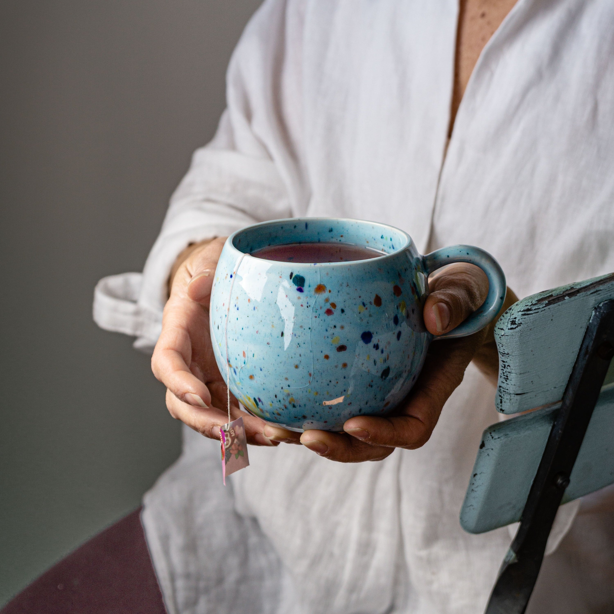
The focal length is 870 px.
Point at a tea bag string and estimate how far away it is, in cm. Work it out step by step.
Location: (226, 331)
Edges: (229, 423), (242, 253)
Apparent span = √((242 − 229)² + (423 − 253)²) = 170 px
Real span ≈ 7.6 cm
Depth = focal length × real span ÷ apparent span = 870 × 7.6 ÷ 170 = 38.9 cm
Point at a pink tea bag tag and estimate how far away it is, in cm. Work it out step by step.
Location: (233, 447)
Edges: (225, 485), (237, 418)
Apparent span = √((237 − 225)² + (485 − 418)²) = 68 px
Real span ≈ 3.1 cm
Depth = focal length × real span ÷ apparent span = 870 × 3.1 ÷ 68 = 39.7 cm
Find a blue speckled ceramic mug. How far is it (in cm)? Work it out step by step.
Location: (330, 321)
Edges: (214, 345), (504, 282)
Apparent span = √((504 − 214)² + (345 − 282)²) = 297 px
Real span ≈ 12.6 cm
Depth = focal length × real span ÷ apparent span = 870 × 12.6 ÷ 297 = 36.9 cm
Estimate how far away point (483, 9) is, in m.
0.547
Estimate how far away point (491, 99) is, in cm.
52.8
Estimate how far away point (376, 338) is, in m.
0.362
